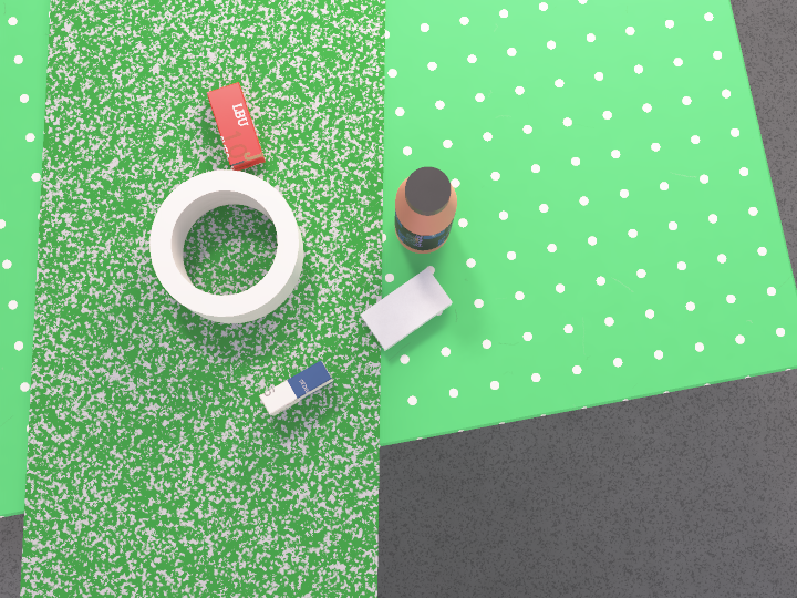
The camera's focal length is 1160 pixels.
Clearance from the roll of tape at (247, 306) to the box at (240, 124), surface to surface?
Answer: 0.9 cm
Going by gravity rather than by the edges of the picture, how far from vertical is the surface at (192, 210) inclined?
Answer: 0 degrees
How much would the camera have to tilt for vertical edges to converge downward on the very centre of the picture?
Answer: 7 degrees
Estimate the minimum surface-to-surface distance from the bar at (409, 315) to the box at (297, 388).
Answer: 4.3 cm
